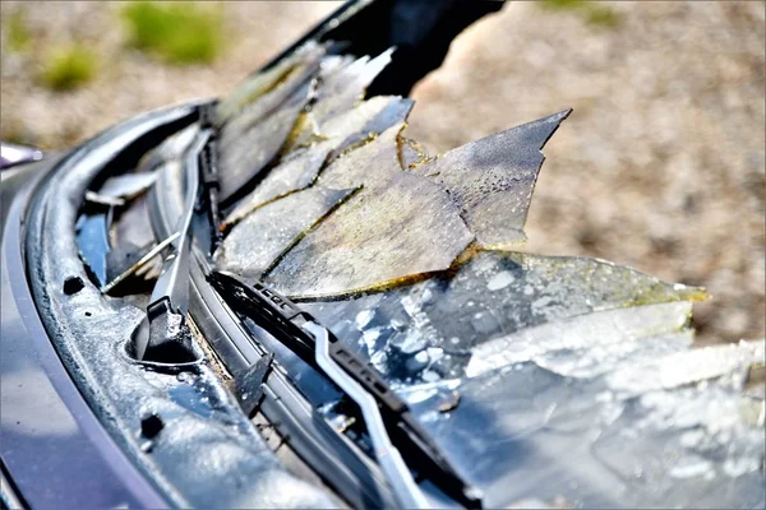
- Edge to edge, how wide is the windshield wiper near column 174, row 279? I need it in m. Just the number.
= 0.03
- What's the as-the-crow-flies distance from the windshield wiper near column 174, row 279 to the yellowed glass piece near column 375, row 241? I need it in m. Just the number.
= 0.23
